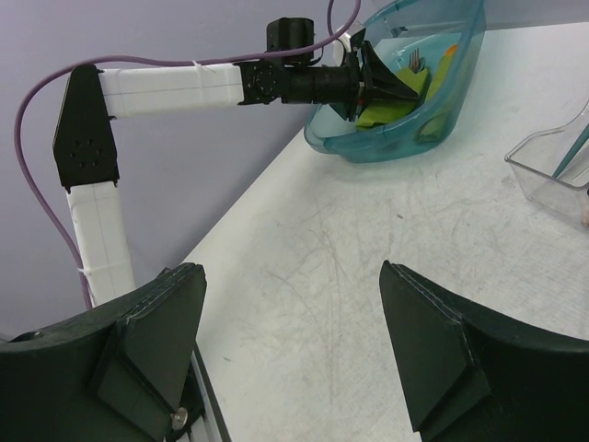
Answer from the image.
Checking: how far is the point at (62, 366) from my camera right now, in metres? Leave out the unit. 0.057
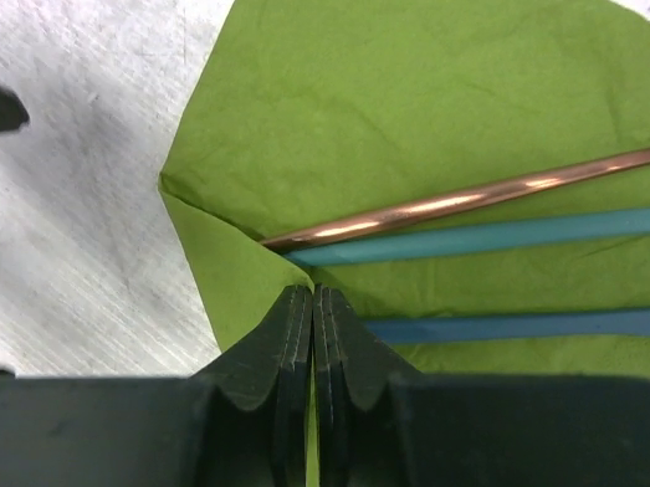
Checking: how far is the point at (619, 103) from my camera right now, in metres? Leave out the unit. 0.143
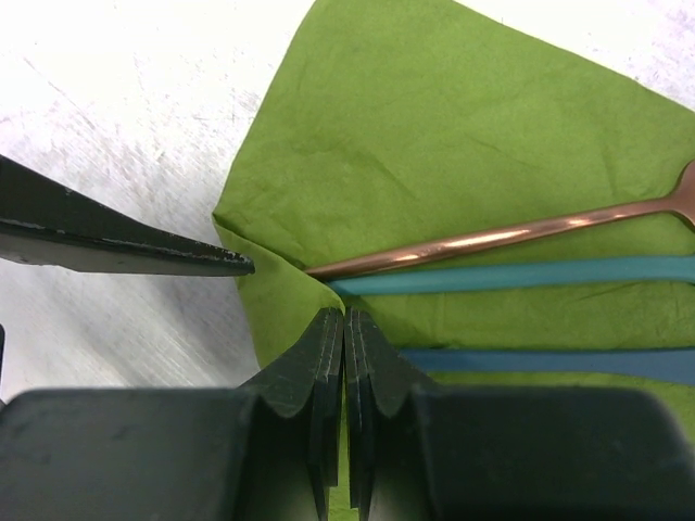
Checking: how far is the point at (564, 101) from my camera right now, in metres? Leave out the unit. 0.138
